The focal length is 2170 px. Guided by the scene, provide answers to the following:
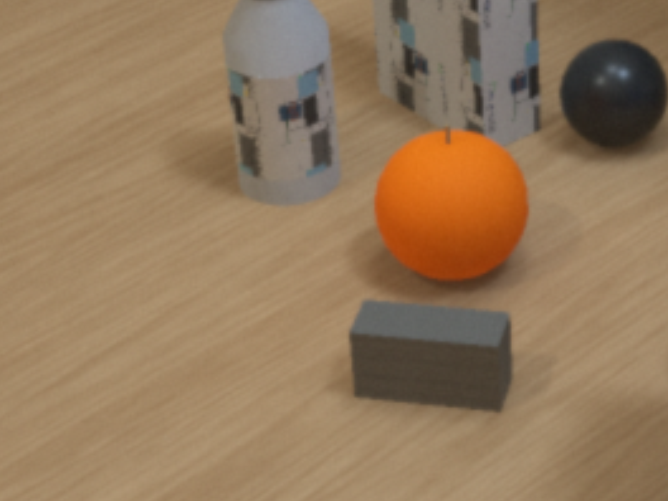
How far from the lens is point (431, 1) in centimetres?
113.3

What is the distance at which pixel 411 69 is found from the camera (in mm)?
1175

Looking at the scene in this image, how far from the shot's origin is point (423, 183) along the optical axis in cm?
101.0

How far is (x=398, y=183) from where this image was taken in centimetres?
101.9
